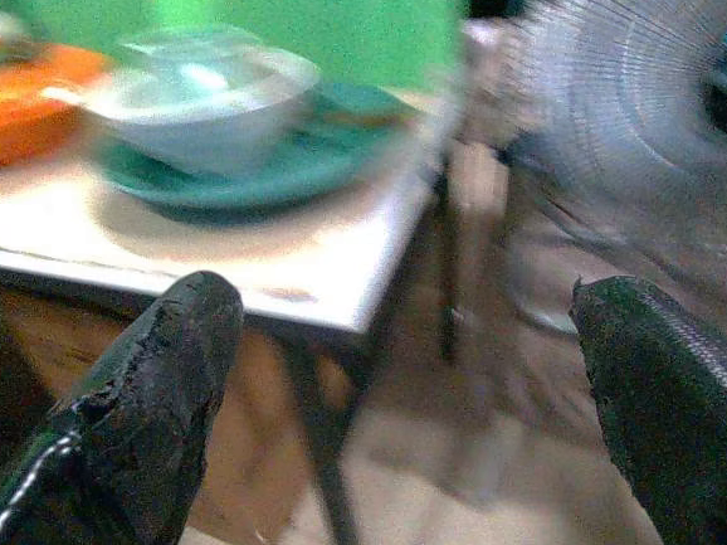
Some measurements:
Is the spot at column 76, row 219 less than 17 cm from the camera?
no
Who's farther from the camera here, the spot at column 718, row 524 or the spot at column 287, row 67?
the spot at column 287, row 67
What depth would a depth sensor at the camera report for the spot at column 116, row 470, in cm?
6.2 cm
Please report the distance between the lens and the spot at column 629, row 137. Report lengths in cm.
48.0 cm
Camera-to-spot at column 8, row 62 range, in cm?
46.6 cm
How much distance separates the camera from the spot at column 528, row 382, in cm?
67.7 cm
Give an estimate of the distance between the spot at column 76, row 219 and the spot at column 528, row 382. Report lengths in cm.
55.6 cm
